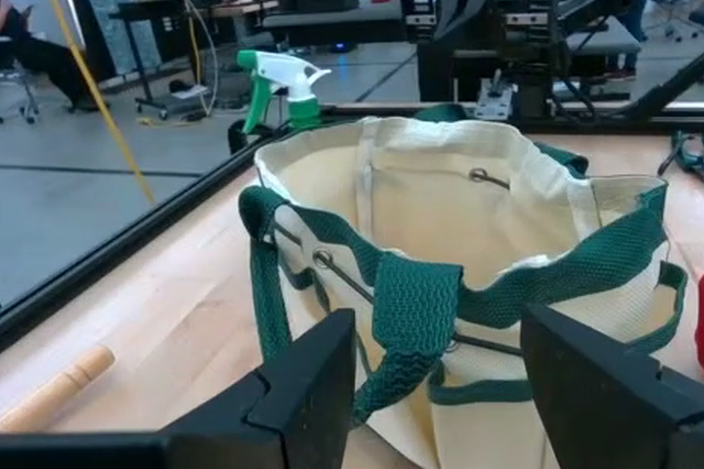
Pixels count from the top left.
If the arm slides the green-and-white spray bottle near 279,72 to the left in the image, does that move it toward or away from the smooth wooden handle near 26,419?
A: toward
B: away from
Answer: A
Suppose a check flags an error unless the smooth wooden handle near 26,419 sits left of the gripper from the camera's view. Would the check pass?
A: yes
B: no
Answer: A
